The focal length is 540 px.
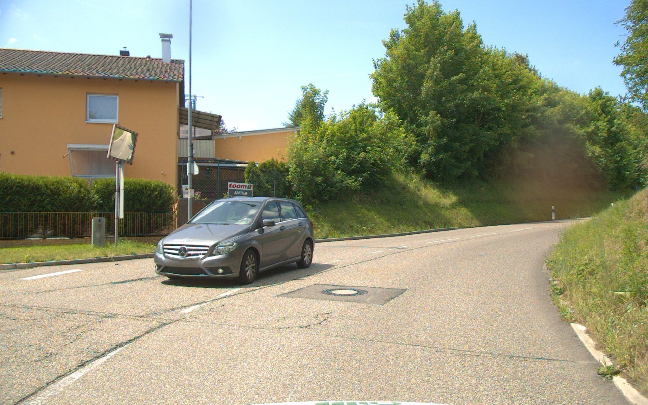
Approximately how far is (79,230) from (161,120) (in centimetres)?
925

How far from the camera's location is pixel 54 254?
13021mm

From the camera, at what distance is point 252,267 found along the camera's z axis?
10.1 metres

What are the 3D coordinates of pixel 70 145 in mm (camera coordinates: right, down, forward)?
(-10744, -2141, 22645)

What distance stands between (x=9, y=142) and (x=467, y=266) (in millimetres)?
20412

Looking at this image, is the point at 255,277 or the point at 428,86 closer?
the point at 255,277

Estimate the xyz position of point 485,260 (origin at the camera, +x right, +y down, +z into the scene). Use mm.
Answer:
(3885, 1456, 13519)

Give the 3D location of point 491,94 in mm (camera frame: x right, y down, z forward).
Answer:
(11578, -7099, 38853)

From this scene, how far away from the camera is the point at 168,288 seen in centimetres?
922

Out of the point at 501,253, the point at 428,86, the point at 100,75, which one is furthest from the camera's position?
the point at 428,86

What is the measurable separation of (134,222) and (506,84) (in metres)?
30.9

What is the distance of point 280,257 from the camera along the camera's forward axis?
11158mm

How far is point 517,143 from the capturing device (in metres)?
48.8

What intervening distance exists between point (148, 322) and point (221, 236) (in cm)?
367

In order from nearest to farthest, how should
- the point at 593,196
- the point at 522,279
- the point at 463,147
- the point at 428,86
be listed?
1. the point at 522,279
2. the point at 428,86
3. the point at 463,147
4. the point at 593,196

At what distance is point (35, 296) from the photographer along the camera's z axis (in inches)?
325

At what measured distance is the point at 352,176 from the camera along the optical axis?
2751 cm

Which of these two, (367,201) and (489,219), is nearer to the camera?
(367,201)

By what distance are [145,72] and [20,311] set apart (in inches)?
799

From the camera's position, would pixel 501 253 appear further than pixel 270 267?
Yes

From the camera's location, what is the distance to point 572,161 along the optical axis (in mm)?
54172

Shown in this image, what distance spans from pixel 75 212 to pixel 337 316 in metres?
12.5

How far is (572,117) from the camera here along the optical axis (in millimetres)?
56239
